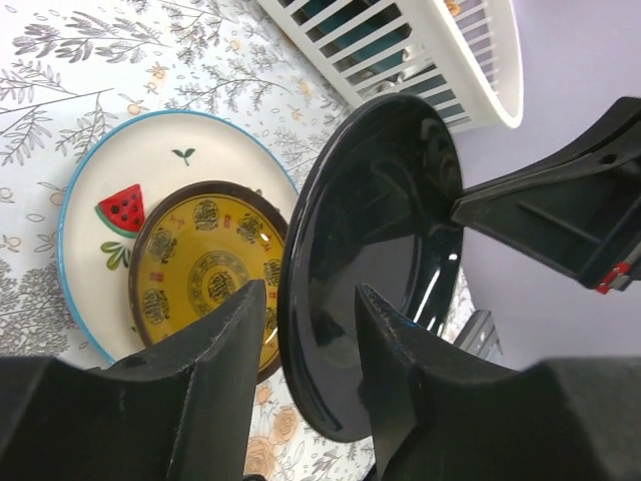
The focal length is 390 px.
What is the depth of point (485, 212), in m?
0.22
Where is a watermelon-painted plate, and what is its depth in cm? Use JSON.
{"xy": [161, 152], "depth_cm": 27.5}
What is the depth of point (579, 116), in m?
0.54
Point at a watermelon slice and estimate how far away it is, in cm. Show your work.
Pixel: (121, 210)
Edge pixels: (106, 225), (142, 207)
Size in the image = sqrt((142 - 106)^2 + (225 - 207)^2) = 40 px
True size: about 2.6 cm
Distance = focal length * true size / size in the image = 390 * 2.6 / 40 = 25.4 cm
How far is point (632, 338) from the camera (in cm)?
58.8
